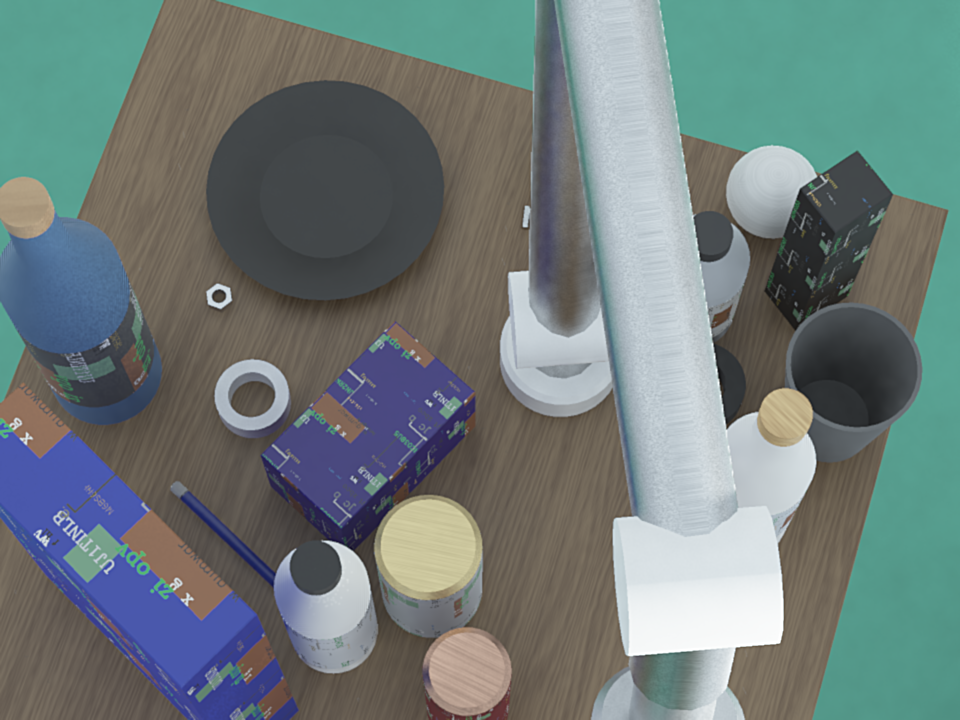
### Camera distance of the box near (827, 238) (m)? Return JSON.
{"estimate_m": 1.40}

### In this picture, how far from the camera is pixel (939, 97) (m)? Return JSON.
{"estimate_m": 2.49}

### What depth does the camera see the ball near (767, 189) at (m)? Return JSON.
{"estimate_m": 1.52}

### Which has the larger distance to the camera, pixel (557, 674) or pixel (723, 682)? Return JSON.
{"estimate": "pixel (557, 674)"}

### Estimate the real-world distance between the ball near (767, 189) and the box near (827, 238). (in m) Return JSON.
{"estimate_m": 0.13}

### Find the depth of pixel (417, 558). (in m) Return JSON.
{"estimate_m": 1.38}

